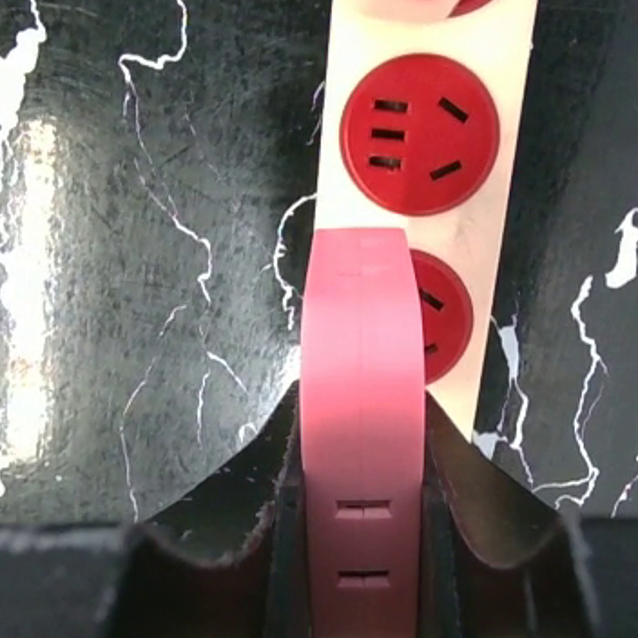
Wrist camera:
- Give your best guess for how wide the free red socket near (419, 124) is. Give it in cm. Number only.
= 3.6
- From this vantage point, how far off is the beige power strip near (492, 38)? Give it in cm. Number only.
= 15.7
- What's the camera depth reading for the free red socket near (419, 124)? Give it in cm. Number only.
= 16.2
